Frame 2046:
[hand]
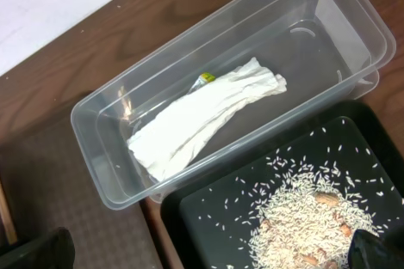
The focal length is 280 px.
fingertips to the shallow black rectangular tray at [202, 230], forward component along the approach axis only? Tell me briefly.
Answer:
Approximately 220mm.
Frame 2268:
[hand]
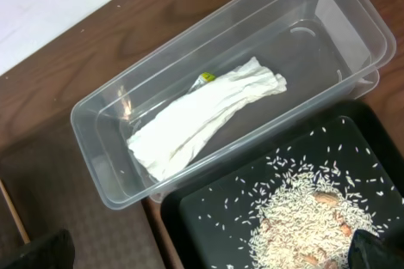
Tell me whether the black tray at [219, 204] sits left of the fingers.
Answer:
no
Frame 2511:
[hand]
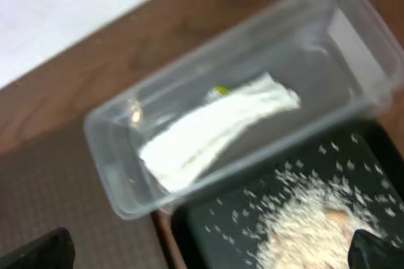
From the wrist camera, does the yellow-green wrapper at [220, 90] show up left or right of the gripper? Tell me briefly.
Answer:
The yellow-green wrapper at [220, 90]? right.
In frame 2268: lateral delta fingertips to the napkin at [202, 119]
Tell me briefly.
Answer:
Should be 8mm left.
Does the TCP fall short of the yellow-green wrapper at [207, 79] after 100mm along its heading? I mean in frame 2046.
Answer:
yes
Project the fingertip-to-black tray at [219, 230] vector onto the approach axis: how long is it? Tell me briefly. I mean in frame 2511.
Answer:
218mm along the approach axis.
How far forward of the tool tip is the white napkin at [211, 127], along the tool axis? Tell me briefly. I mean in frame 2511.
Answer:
About 254mm.
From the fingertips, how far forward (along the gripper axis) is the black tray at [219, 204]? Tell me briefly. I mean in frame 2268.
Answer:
About 232mm, forward only.
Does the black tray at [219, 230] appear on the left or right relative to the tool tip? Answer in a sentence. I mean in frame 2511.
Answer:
I'm going with right.
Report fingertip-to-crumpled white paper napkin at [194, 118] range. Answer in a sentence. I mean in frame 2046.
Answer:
It's 258mm.
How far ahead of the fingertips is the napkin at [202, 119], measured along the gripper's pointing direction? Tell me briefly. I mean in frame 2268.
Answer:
About 254mm, forward only.
